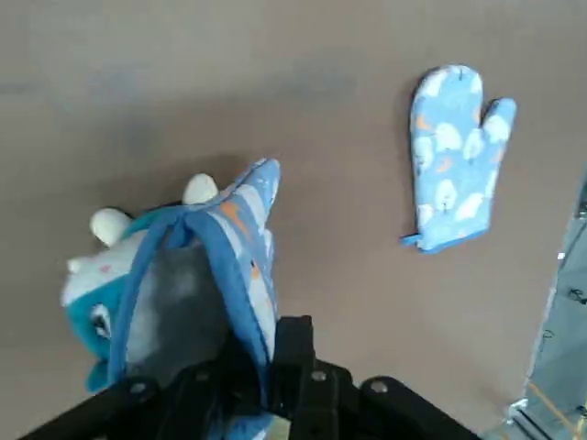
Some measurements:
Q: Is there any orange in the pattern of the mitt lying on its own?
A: Yes, its pattern has some small orange shapes.
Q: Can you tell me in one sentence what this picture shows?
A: A black gripper is at a blue patterned piece of fabric beside a teal and white plush-looking item, with a matching blue oven mitt lying apart on a plain brownish surface.
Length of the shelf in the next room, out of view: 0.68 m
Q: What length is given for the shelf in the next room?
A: 0.68 m
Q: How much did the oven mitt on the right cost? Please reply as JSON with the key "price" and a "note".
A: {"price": null, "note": "The photo doesn't show what the mitt cost, so I can't tell."}
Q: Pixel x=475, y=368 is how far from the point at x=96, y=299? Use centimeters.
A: Around 76.0 cm.
